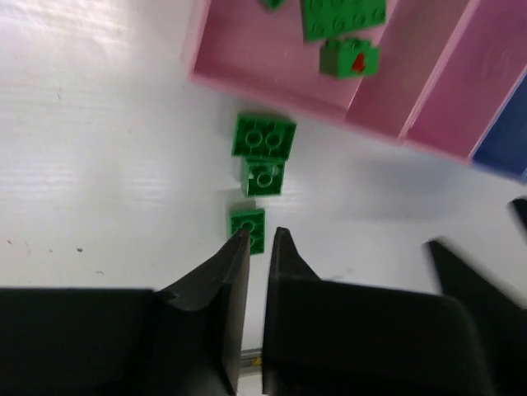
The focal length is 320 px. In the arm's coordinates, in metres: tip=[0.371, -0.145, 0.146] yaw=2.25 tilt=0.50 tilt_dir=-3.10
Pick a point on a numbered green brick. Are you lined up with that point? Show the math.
Numbered green brick: pixel (262, 177)
Going straight down, the gripper lands at: (206, 147)
Error right in the image ≈ 0.043 m
Error up in the image ≈ -0.025 m
Image right, in the arm's axes = (cos(yaw), sin(yaw)) = (cos(2.25), sin(2.25)) = (-0.628, 0.778)
Image up, in the arm's axes = (-sin(yaw), cos(yaw)) = (-0.778, -0.628)
Move = error right × image right + error up × image up = 0.043 × (-0.628, 0.778) + (-0.025) × (-0.778, -0.628) = (-0.008, 0.049) m
Target = tip + move = (0.371, -0.145) + (-0.008, 0.049) = (0.363, -0.096) m
Distance to move = √((-0.008)² + 0.049²) = 0.050 m
Lined up (within 0.02 m)? 0.050 ≥ 0.02, so no
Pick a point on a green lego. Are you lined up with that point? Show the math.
Green lego: pixel (328, 18)
Going straight down, the gripper lands at: (206, 147)
Error right in the image ≈ 0.089 m
Error up in the image ≈ 0.093 m
Image right, in the arm's axes = (cos(yaw), sin(yaw)) = (cos(2.25), sin(2.25)) = (-0.628, 0.778)
Image up, in the arm's axes = (-sin(yaw), cos(yaw)) = (-0.778, -0.628)
Move = error right × image right + error up × image up = 0.089 × (-0.628, 0.778) + 0.093 × (-0.778, -0.628) = (-0.128, 0.011) m
Target = tip + move = (0.371, -0.145) + (-0.128, 0.011) = (0.243, -0.134) m
Distance to move = √((-0.128)² + 0.011²) = 0.128 m
Lined up (within 0.02 m)? 0.128 ≥ 0.02, so no
